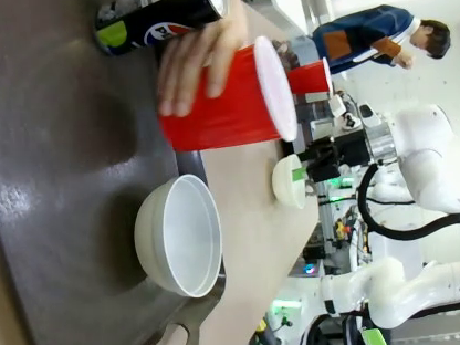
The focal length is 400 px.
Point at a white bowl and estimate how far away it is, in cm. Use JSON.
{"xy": [289, 190], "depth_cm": 77.9}
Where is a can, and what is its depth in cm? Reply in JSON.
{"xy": [170, 8], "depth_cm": 29.5}
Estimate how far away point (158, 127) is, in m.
0.420
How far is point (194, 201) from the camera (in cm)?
39.6
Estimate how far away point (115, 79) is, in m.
0.353
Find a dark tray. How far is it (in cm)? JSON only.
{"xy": [74, 149], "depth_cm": 29.4}
